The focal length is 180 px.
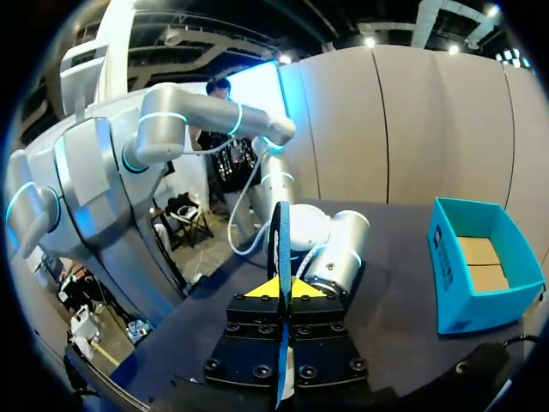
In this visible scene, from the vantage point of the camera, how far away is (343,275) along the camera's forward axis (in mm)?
300

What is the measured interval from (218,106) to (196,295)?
53.0 cm

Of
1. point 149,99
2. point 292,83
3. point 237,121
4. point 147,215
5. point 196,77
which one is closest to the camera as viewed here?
point 149,99

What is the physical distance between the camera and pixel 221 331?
1.093ft

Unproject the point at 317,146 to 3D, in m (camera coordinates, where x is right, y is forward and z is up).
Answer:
(0.344, 1.885, 0.713)

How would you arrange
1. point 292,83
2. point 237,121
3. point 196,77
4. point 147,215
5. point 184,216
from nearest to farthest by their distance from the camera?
1. point 237,121
2. point 147,215
3. point 292,83
4. point 184,216
5. point 196,77

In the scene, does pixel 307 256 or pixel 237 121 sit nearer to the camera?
pixel 307 256

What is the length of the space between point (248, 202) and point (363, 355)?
141.8 cm

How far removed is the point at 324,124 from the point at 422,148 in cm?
101.8

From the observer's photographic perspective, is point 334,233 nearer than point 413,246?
Yes

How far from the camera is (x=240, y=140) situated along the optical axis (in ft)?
4.430

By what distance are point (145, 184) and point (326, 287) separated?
25.02 inches

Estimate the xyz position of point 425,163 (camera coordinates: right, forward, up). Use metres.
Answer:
(1.285, 1.261, 0.438)

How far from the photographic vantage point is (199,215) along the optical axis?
211.3 cm

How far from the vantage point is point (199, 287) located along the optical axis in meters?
0.473

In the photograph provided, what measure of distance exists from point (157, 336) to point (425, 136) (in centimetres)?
206.1

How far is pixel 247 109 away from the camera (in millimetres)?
455

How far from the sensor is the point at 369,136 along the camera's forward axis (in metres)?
1.478

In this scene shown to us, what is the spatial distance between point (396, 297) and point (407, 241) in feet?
0.751

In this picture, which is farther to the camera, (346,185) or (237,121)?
(346,185)

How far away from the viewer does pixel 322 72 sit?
1.391 metres

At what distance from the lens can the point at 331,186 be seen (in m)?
2.010

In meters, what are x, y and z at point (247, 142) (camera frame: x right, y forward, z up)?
(-0.320, 1.377, 0.555)
